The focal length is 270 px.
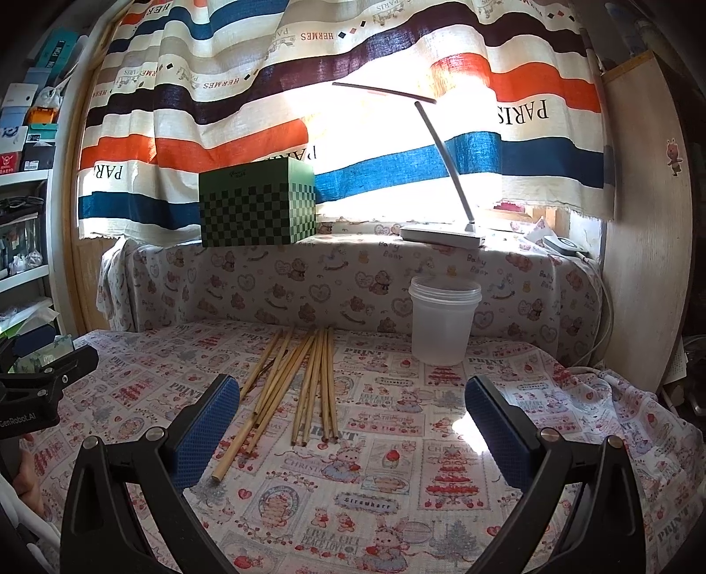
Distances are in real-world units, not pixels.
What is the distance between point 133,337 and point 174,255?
7.22 inches

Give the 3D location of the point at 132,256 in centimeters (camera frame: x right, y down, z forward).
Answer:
(-51.4, -9.7, 47.1)

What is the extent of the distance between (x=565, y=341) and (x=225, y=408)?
519 millimetres

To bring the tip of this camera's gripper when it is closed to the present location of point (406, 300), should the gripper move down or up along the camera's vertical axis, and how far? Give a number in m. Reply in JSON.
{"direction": "up", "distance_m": 0.032}

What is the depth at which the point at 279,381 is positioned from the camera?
295 mm

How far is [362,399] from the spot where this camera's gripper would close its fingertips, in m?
0.160

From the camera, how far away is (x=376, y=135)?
441 millimetres

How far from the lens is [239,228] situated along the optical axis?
1.295 feet

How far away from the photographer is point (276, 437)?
21.2 centimetres

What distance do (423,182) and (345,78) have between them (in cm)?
27.7

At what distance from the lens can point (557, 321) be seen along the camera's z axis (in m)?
0.348

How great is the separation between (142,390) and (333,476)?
252mm

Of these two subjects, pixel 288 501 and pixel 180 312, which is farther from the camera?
pixel 180 312

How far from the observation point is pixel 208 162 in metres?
0.432

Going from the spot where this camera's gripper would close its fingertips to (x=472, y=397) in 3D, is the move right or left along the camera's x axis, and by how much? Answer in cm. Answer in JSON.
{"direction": "right", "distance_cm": 4.5}

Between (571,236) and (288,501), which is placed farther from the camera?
(571,236)

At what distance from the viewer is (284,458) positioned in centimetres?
18.8

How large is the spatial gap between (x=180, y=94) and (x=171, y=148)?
4.94 inches

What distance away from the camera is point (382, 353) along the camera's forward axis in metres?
0.374

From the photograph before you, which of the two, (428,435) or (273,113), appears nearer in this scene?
(428,435)

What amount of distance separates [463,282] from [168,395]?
16.30 inches

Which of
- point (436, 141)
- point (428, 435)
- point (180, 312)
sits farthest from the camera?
point (180, 312)

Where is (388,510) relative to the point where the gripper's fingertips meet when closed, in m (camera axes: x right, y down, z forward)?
(0.023, 0.109, 0.014)

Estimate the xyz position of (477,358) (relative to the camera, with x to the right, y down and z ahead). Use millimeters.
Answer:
(177, 86, 350)

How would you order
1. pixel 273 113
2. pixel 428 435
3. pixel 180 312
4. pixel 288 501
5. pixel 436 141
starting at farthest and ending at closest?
pixel 180 312
pixel 273 113
pixel 436 141
pixel 428 435
pixel 288 501

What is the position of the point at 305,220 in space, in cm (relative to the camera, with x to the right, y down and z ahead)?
(-8.2, -13.1, 44.3)

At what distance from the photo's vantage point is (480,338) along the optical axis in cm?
39.5
